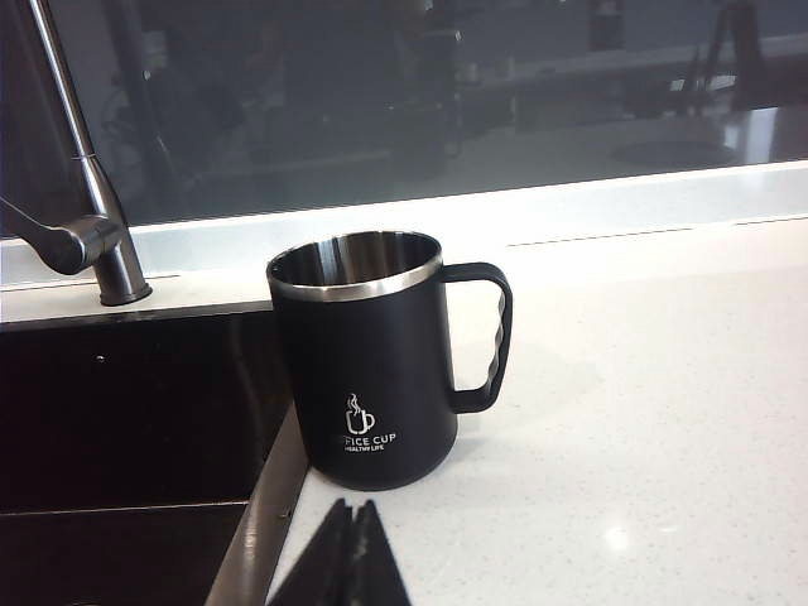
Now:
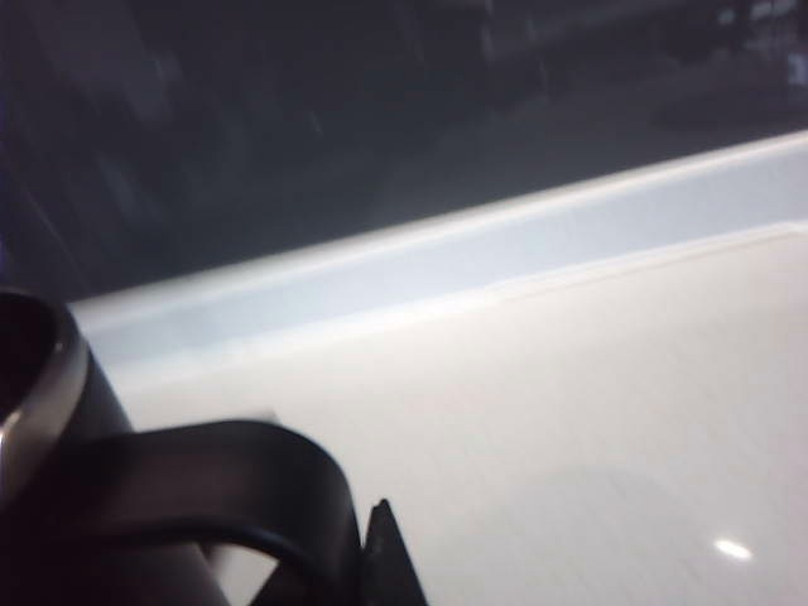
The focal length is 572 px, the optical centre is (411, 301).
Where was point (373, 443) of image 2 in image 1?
hidden
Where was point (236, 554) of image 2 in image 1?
hidden
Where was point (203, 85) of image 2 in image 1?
[324, 79]
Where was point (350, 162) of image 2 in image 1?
[413, 146]
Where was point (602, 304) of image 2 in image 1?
[569, 257]
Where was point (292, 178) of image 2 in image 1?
[371, 151]
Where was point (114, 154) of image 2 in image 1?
[247, 116]
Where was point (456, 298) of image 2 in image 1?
[471, 248]
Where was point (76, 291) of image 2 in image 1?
[192, 211]
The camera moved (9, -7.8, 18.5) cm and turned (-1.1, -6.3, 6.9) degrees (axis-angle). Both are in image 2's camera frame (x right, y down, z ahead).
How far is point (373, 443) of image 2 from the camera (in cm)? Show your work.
Same point in image 1: hidden, so can't triangulate
Depth ≈ 29.0 cm
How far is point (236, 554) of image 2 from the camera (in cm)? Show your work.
Same point in image 1: hidden, so can't triangulate
Depth ≈ 24.4 cm
